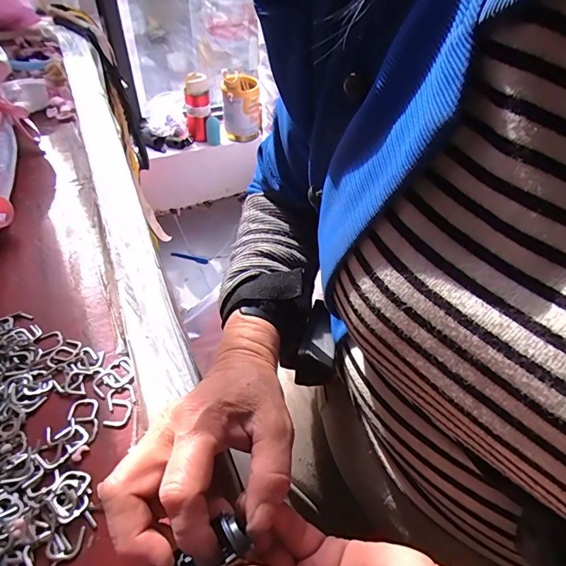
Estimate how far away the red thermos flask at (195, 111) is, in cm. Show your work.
Opposite edges: (195, 71), (200, 142)
True span ≈ 24.1 cm
Apparent span = √((200 − 195)² + (142 − 71)²) = 71 px
Focal length ≈ 410 px
Distance = focal length × true span / apparent span = 410 × 24.1 / 71 = 139.2 cm
